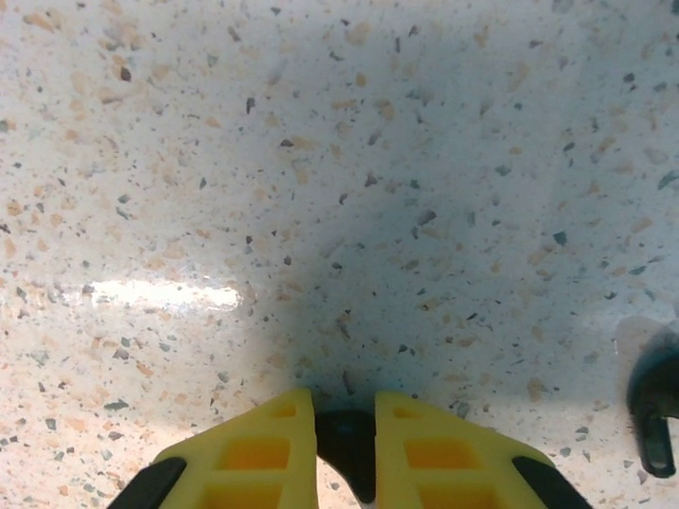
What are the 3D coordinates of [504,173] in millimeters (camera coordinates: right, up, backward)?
(29, 15, -74)

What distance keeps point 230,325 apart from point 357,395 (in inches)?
1.24

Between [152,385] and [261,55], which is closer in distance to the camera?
[261,55]

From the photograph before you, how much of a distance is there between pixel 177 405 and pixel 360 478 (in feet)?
0.145

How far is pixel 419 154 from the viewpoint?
0.074 m

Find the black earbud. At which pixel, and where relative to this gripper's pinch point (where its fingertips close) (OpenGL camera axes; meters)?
[345, 456], offset (0.000, -0.008, 0.004)

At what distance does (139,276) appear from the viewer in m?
0.084

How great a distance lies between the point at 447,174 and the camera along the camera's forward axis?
2.94 inches

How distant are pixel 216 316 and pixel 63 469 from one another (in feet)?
0.202

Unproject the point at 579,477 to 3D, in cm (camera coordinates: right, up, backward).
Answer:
(5.7, -5.2, -9.8)

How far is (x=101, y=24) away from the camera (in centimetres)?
6.8

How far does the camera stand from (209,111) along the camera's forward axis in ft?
0.237

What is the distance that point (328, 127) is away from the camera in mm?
73

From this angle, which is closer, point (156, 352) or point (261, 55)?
point (261, 55)

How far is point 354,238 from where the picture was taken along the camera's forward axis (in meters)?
0.079

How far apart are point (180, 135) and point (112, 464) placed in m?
0.083

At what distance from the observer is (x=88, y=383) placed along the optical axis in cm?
9.3
